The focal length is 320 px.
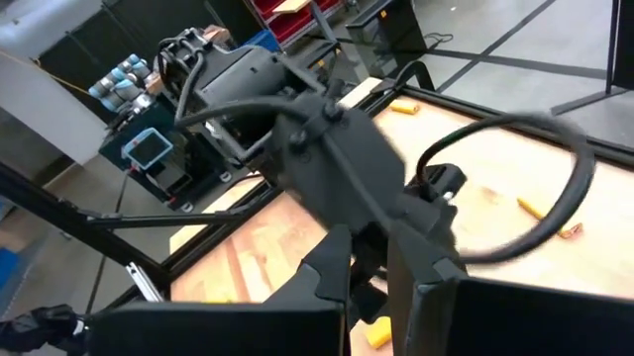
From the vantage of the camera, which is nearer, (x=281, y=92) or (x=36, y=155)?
(x=281, y=92)

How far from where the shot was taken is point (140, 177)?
104.02 inches

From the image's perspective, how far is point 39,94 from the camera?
13.397 feet

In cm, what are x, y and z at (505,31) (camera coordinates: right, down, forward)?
(130.7, -103.8, 221.2)

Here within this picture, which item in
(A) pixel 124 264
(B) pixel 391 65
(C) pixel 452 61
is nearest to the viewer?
(A) pixel 124 264

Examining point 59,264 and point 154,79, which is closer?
point 154,79

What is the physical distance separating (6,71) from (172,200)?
10.447 feet

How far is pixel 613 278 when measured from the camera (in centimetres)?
33.5

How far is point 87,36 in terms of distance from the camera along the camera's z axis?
356.2 cm

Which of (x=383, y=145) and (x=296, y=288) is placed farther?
(x=383, y=145)

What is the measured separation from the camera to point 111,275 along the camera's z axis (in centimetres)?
281.3

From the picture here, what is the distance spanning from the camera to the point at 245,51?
0.240 meters

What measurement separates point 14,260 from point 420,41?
4.745 metres

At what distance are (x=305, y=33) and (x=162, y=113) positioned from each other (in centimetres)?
232.3

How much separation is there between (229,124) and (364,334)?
0.349m

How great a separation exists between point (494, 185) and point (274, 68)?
0.400 metres

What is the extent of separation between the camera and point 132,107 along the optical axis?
2.402 m

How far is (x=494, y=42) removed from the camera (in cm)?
220.3

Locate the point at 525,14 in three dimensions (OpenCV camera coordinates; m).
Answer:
(1.458, -1.166, 2.231)

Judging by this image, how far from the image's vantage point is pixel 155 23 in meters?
3.695

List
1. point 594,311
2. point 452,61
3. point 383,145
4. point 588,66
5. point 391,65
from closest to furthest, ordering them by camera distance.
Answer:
point 594,311, point 383,145, point 588,66, point 452,61, point 391,65

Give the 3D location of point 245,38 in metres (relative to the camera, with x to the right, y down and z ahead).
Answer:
(-0.920, -1.788, 4.021)

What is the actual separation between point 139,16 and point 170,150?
212.7 cm
